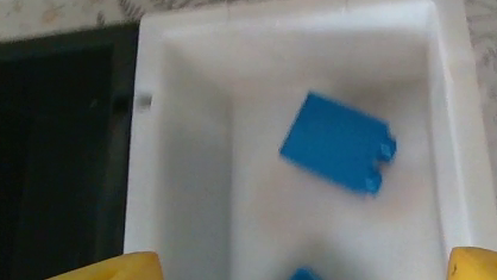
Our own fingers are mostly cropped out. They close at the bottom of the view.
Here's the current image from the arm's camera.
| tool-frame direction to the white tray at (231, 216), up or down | Down |
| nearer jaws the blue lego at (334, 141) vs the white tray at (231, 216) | The blue lego |
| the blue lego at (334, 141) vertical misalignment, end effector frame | 1.1 inches down |
